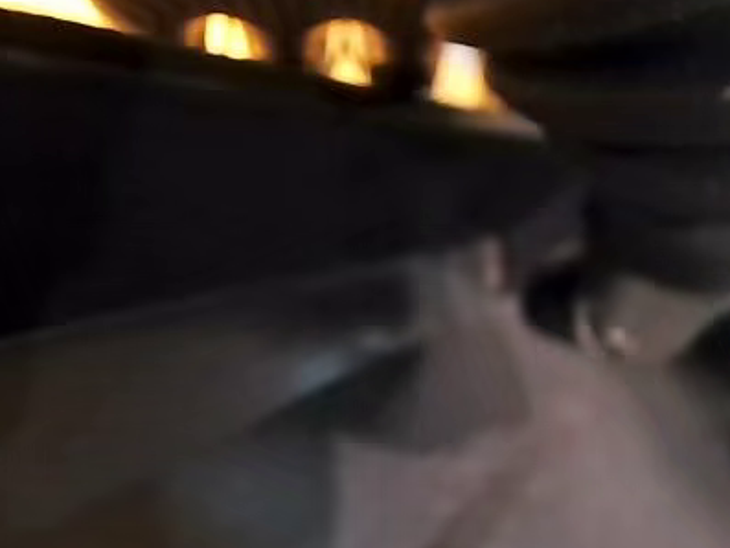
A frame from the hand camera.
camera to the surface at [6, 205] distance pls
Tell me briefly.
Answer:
The surface at [6, 205] sits 6.3 centimetres from the camera.
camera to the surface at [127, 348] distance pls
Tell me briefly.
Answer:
The surface at [127, 348] sits 8.7 centimetres from the camera.
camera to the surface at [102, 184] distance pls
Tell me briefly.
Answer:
The surface at [102, 184] sits 6.9 centimetres from the camera.
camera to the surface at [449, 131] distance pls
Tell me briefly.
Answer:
The surface at [449, 131] sits 10.8 centimetres from the camera.
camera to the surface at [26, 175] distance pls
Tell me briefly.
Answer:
The surface at [26, 175] sits 6.2 centimetres from the camera.
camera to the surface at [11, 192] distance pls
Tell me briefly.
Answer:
The surface at [11, 192] sits 6.2 centimetres from the camera.
